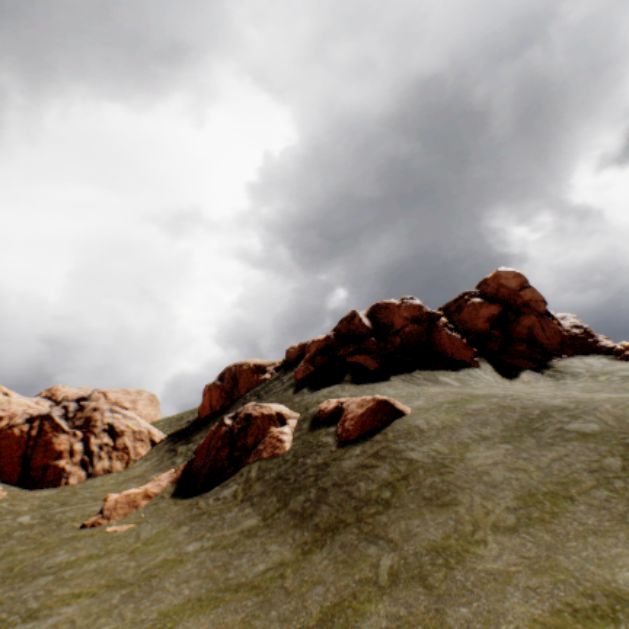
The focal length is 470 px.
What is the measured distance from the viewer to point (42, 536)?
20.2 metres

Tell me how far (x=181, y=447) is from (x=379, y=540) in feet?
72.6

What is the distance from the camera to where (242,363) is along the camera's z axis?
37.7 m

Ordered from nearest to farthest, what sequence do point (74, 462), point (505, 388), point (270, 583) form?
1. point (270, 583)
2. point (505, 388)
3. point (74, 462)

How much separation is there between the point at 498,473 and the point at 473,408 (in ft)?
16.6

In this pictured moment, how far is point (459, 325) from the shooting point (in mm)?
36441

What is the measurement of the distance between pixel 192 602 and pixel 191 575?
153 centimetres

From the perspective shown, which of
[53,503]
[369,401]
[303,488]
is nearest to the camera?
[303,488]

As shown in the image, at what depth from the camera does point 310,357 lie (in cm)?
3060

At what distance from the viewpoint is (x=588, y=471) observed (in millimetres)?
13602

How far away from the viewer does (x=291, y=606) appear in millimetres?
11017

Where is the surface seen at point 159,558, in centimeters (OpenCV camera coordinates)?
(-490, 776, 1553)

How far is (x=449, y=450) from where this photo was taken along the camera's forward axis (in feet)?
52.0

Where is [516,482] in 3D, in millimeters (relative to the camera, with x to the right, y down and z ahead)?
(5824, 4842, 13586)

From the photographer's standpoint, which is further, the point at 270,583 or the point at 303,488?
the point at 303,488

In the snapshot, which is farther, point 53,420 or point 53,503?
point 53,420

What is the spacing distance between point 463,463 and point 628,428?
222 inches

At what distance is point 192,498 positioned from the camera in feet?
67.8

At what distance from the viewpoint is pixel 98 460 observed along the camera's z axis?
104ft

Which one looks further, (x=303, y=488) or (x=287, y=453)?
(x=287, y=453)

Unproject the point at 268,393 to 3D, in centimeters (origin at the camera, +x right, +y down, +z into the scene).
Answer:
(-296, 527, 3130)

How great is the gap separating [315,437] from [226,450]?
4.90 m

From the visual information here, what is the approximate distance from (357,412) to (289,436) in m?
3.95
